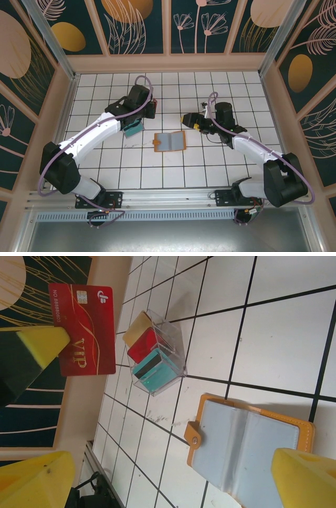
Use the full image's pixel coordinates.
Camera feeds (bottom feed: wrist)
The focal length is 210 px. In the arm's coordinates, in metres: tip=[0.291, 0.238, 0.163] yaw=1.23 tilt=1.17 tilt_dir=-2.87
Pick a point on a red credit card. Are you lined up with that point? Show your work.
Red credit card: pixel (81, 329)
Spot straight below the gripper: (317, 461)
Offset right in the image ≈ -0.096 m
Offset up in the image ≈ 0.119 m
Image right, in the arm's axes = (cos(yaw), sin(yaw)) = (cos(1.23), sin(1.23)) = (0.334, 0.942)
Image up, in the arm's axes = (-sin(yaw), cos(yaw)) = (-0.942, 0.334)
Move = offset right · image right + offset up · image up = -0.096 · (0.334, 0.942) + 0.119 · (-0.942, 0.334) = (-0.144, -0.051) m
New position = tip + move = (0.291, 0.238) + (-0.144, -0.051) = (0.147, 0.187) m
Distance to move = √((-0.144)² + (-0.051)²) = 0.153 m
Lined up (within 0.02 m)? 0.153 ≥ 0.02, so no
